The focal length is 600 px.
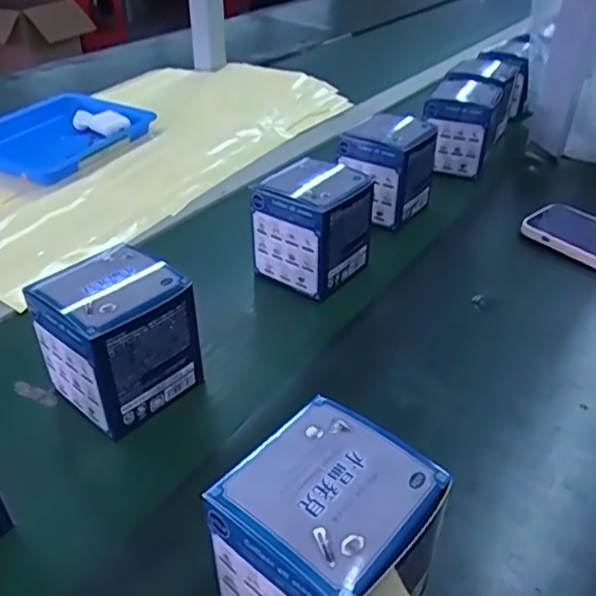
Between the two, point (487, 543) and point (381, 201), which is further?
point (381, 201)

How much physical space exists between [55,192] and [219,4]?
1.617ft

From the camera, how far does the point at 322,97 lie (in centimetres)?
101.1

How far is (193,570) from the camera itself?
1.055 feet

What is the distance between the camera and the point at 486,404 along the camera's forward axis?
435 millimetres

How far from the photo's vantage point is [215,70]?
102.5cm

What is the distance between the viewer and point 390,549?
0.242 meters

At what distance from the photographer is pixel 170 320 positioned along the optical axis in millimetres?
396

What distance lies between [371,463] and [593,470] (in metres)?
0.198

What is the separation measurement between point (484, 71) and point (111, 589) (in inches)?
28.74

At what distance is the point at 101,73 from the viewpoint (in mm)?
1059

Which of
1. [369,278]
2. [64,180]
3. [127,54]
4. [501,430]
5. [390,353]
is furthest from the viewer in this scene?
[127,54]

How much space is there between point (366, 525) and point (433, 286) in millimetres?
365

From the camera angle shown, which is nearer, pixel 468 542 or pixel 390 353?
pixel 468 542

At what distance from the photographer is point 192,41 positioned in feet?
3.389

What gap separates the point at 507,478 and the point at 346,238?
0.789ft

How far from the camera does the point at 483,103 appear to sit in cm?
70.3

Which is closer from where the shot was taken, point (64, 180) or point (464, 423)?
point (464, 423)

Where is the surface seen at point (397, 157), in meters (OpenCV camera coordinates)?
(0.099, -0.139, 0.594)

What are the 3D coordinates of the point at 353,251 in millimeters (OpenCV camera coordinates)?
(51, -42, 551)

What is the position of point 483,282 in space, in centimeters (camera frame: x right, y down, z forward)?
(17.8, -1.5, 57.4)

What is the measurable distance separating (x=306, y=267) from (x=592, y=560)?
0.301m

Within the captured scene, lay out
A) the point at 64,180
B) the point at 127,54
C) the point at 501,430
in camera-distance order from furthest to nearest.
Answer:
1. the point at 127,54
2. the point at 64,180
3. the point at 501,430
